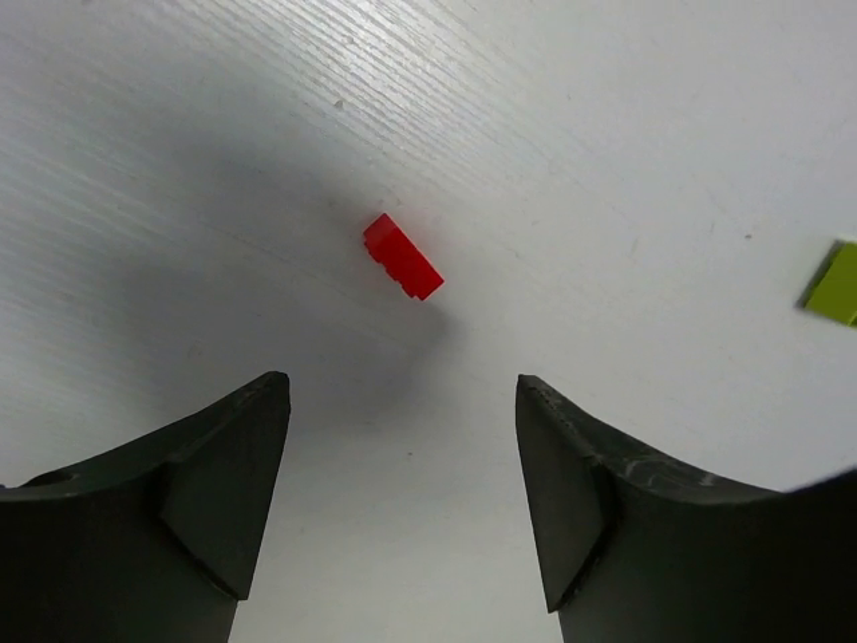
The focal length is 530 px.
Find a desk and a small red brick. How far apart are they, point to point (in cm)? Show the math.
Desk: pixel (601, 135), depth ≈ 17.1 cm
Small red brick: pixel (402, 256), depth ≈ 15.4 cm
Offset across the image ≈ 7.7 cm
Depth offset = 17.1 - 15.4 = 1.7 cm
Distance = √(offset across the image² + depth offset²) = √(7.7² + 1.7²) = 7.9 cm
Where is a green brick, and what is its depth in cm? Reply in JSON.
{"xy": [837, 283], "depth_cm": 21.7}
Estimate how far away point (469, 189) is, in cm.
16.7
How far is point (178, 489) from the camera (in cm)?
8.3
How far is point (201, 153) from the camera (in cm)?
14.2
